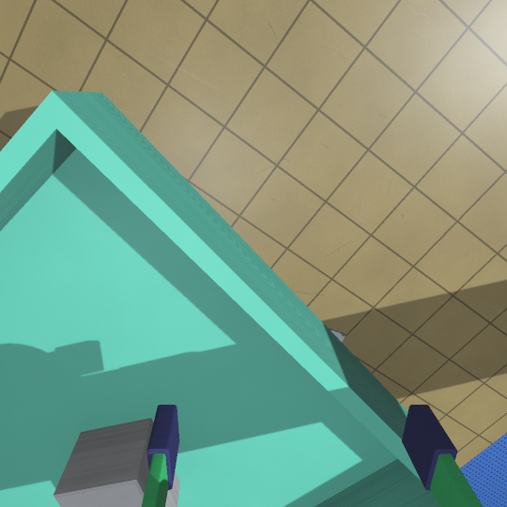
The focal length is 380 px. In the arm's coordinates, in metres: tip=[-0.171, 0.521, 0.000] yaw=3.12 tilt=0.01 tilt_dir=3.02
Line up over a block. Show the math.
Block: at (110, 468)
Where the gripper would land: (273, 334)
Gap right in the picture ≈ -0.086 m
Gap up in the picture ≈ -0.061 m
Picture right, in the arm's axes = (cos(yaw), sin(yaw)) = (cos(3.12), sin(3.12)) = (-1.000, 0.022)
Picture up, in the arm's axes = (-sin(yaw), cos(yaw)) = (-0.022, -1.000)
Move = gap right · picture right + gap up · picture up = -0.086 · (-1.000, 0.022) + (-0.061) · (-0.022, -1.000) = (0.087, 0.059) m
New position = tip + move = (-0.171, 0.521) + (0.087, 0.059) = (-0.084, 0.580) m
Distance to move = √(0.087² + 0.059²) = 0.105 m
Lined up before the move (within 0.02 m)? 0.105 ≥ 0.02, so no
